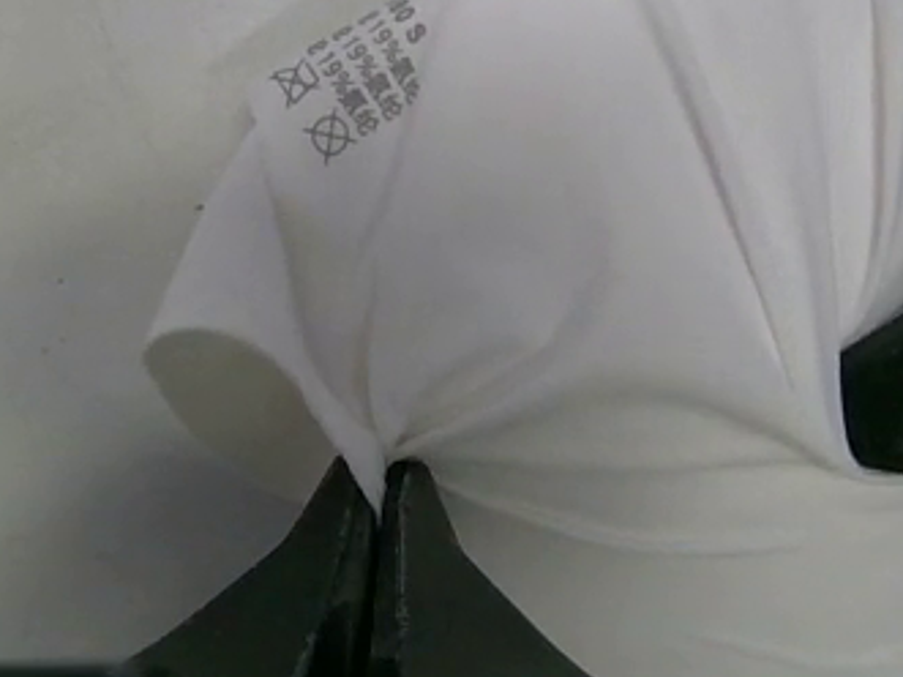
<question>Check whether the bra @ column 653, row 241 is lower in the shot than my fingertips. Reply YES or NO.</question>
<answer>NO</answer>
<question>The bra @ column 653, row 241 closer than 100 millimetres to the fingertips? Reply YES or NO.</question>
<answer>YES</answer>
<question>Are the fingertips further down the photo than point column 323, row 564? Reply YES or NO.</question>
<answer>NO</answer>
